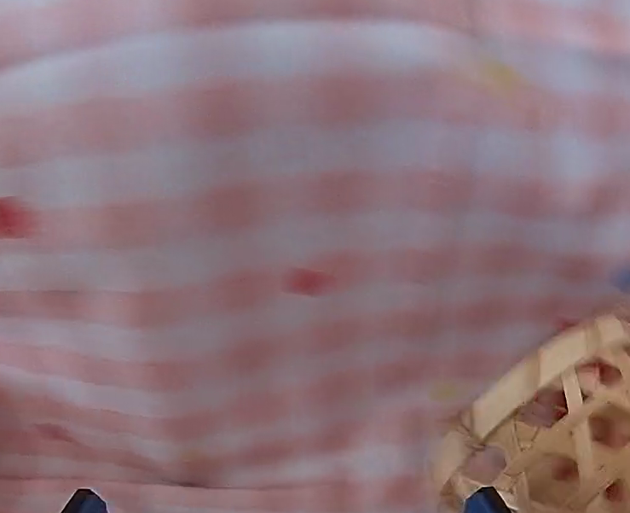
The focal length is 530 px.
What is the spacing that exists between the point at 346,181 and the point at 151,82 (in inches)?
2.34

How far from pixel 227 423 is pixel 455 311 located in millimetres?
97

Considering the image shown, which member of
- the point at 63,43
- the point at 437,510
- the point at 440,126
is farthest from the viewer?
the point at 437,510

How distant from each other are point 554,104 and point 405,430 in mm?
148

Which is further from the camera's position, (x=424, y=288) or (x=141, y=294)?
(x=424, y=288)

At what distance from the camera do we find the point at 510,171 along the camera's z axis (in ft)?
0.507

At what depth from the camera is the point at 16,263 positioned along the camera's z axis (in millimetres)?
149

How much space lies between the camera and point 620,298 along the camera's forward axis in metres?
0.190

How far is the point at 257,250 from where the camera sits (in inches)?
6.12

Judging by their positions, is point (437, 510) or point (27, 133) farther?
point (437, 510)

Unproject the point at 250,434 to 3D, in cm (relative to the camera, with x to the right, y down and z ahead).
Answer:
(-2.6, 7.0, 20.0)

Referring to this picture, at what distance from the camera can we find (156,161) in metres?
0.135

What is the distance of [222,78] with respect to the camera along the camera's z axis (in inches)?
4.94

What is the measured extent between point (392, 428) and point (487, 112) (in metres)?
0.140

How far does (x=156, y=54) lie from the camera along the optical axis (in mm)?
121

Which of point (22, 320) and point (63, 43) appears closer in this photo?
point (63, 43)

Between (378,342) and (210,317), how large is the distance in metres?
0.063

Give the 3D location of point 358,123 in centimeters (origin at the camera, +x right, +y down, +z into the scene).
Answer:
(1.2, -3.6, 13.8)

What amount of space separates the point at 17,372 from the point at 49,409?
23 millimetres

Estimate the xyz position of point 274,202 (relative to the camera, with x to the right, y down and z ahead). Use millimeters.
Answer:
(-11, -15, 147)

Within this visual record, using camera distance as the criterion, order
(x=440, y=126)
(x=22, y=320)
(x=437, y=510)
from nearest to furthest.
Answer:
1. (x=440, y=126)
2. (x=22, y=320)
3. (x=437, y=510)

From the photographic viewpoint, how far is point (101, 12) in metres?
0.115

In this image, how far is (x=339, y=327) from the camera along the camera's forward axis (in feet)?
0.594
